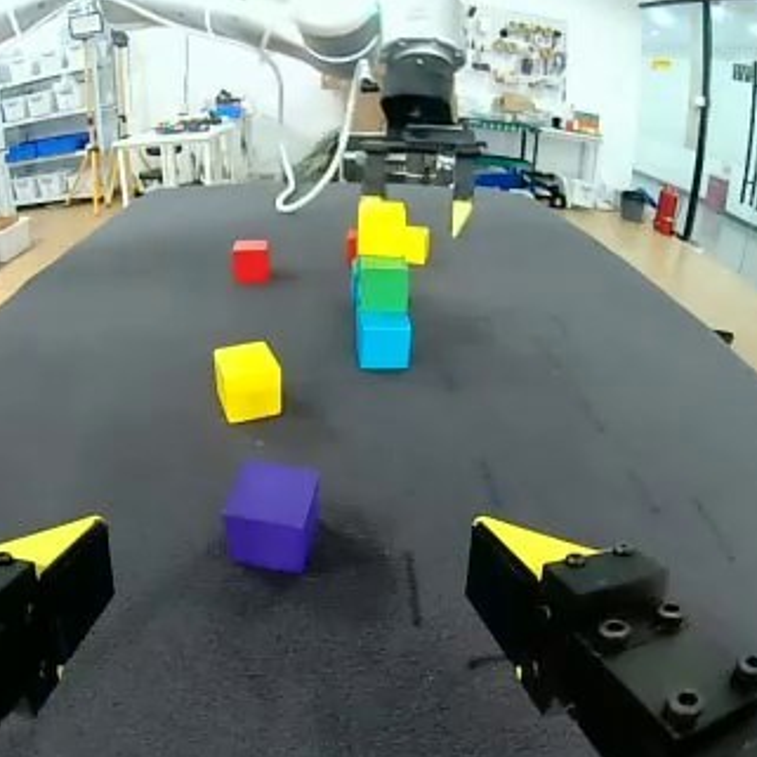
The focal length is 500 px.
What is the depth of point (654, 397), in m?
0.27
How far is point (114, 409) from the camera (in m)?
0.27
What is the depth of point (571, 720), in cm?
11.3
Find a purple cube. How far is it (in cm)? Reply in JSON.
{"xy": [272, 515], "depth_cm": 16.8}
